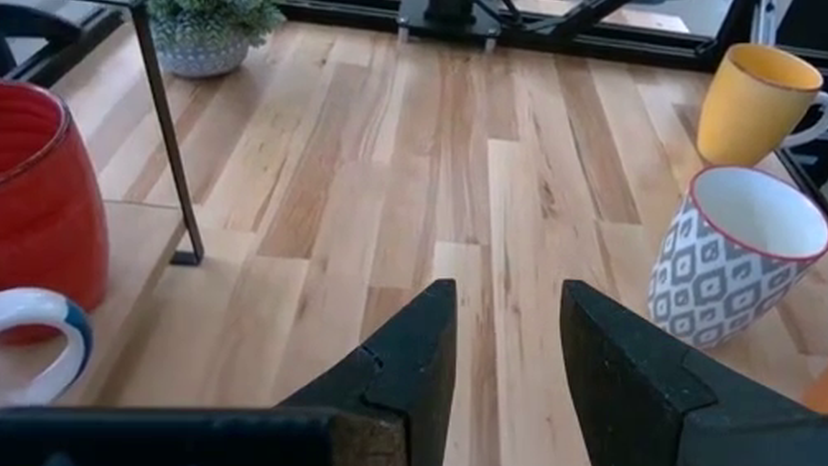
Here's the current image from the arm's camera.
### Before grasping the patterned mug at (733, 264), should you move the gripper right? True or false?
True.

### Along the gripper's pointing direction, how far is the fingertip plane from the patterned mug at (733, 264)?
Roughly 179 millimeters.

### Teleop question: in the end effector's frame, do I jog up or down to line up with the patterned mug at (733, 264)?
Down.

